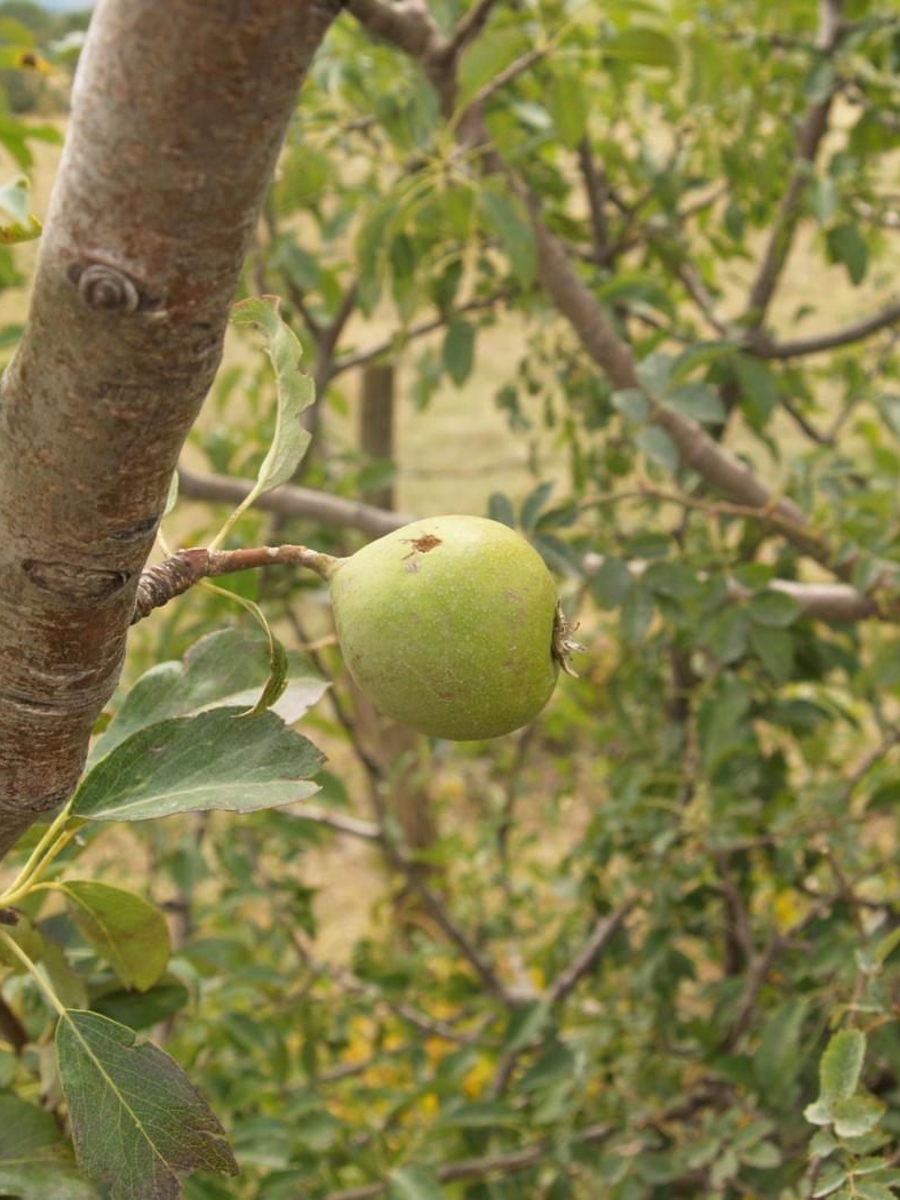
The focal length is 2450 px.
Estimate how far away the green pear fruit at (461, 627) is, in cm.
36.2
